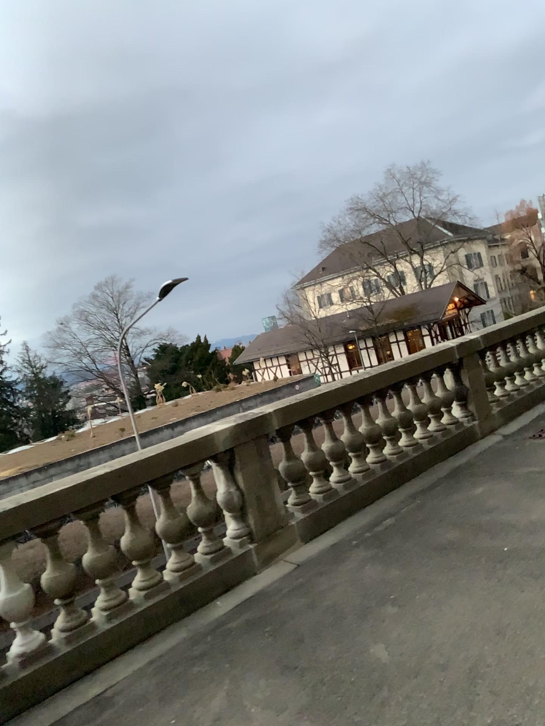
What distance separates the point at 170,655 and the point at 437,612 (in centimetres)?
149

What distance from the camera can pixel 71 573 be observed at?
3.50 metres

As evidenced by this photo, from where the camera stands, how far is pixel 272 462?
181 inches

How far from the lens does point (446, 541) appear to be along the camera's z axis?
3.87m

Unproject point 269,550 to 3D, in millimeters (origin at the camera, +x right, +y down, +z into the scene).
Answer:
(-10, 1430, 4402)

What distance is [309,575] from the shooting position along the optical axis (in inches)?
155

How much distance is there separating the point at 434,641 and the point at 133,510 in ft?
6.31

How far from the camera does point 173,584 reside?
152 inches

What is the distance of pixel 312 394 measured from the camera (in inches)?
193

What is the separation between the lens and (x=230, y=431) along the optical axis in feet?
14.1

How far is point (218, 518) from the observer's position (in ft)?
13.9

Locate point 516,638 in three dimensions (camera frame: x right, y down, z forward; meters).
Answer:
(1.07, 1.24, 2.63)

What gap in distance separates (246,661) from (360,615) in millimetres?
640

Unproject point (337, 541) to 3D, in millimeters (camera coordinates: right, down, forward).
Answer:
(493, 1380, 4441)

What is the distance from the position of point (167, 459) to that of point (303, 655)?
155 cm

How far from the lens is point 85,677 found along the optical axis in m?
3.32
